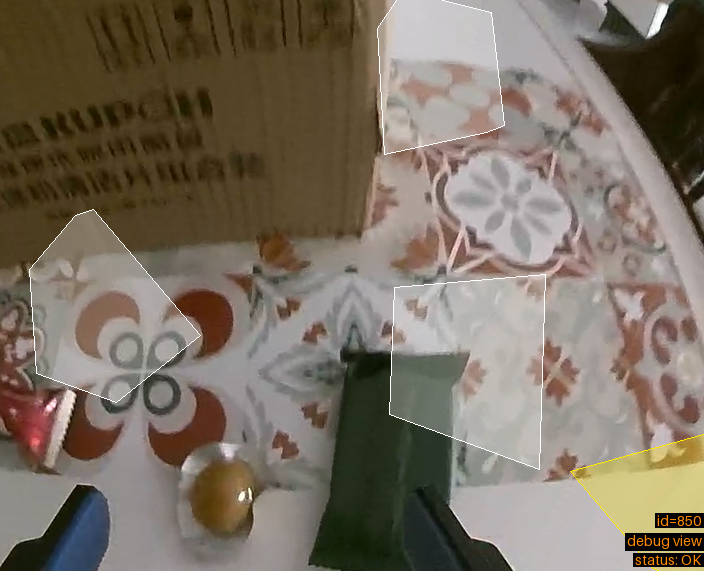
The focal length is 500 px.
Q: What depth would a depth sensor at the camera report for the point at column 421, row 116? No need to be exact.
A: 30 cm or so.
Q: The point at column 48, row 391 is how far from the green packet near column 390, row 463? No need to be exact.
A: My estimate is 15 cm.
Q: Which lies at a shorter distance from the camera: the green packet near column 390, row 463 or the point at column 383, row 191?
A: Closer: the green packet near column 390, row 463
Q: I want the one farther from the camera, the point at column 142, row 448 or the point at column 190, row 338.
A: The point at column 190, row 338.
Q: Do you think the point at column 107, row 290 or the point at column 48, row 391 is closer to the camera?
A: The point at column 48, row 391 is nearer the lens.
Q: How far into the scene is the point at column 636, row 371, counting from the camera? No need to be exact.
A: Roughly 21 cm.
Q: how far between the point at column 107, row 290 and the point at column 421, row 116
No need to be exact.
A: That's roughly 21 cm.
